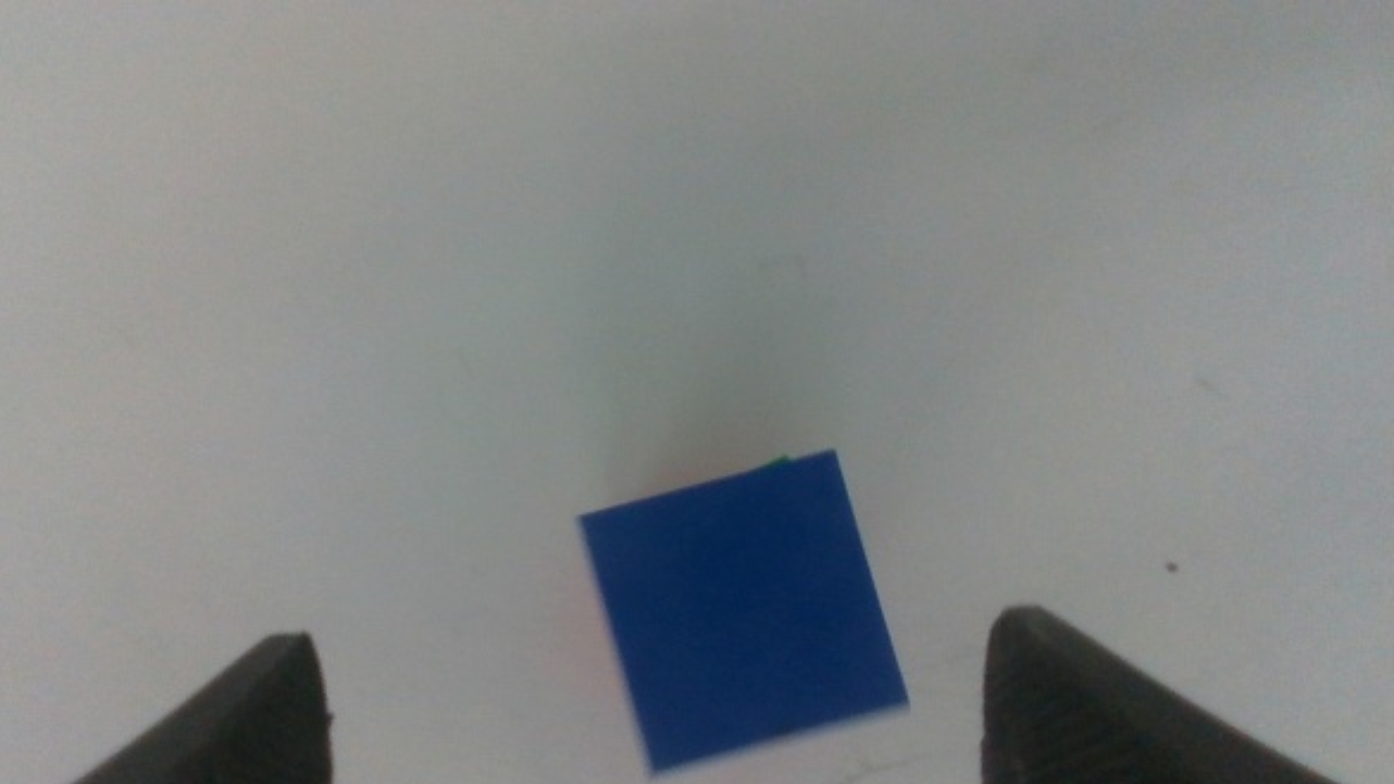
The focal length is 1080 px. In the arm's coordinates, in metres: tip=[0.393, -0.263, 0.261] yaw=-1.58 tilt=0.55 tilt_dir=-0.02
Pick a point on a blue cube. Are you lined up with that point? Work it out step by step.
Blue cube: pixel (739, 606)
Spot straight below the gripper: (662, 658)
Error right in the image: about 0.015 m
Error up in the image: about 0.009 m
Image right, in the arm's axes = (cos(yaw), sin(yaw)) = (cos(-1.58), sin(-1.58)) = (-0.009, -1.000)
Image up, in the arm's axes = (-sin(yaw), cos(yaw)) = (1.000, -0.009)
Move = error right * image right + error up * image up = 0.015 * (-0.009, -1.000) + 0.009 * (1.000, -0.009) = (0.009, -0.015) m
New position = tip + move = (0.393, -0.263) + (0.009, -0.015) = (0.402, -0.278) m
Length of the move = sqrt(0.009^2 + (-0.015)^2) = 0.017 m
Lined up (within 0.02 m)? 0.017 < 0.02, so yes
